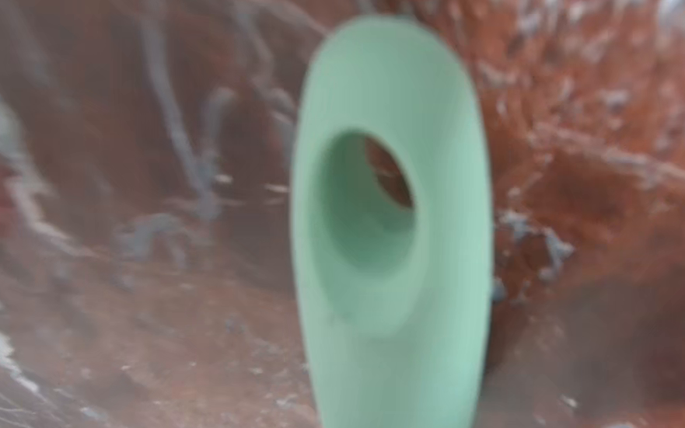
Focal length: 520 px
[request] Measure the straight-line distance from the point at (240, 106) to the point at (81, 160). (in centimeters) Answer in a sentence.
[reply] As the crow flies, the point at (240, 106) to the point at (81, 160) is 3.4 cm.
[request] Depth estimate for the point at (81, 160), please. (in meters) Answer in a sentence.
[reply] The point at (81, 160) has a depth from the camera of 0.084 m.
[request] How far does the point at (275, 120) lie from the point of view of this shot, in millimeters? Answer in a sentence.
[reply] The distance between the lens and the point at (275, 120) is 63 mm.
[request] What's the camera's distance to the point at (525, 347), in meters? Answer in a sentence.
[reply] From where the picture was taken, the point at (525, 347) is about 0.076 m away.
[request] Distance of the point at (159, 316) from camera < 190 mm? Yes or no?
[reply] yes
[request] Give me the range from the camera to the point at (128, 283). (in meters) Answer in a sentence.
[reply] Along the camera's viewing axis, the point at (128, 283) is 0.109 m out.
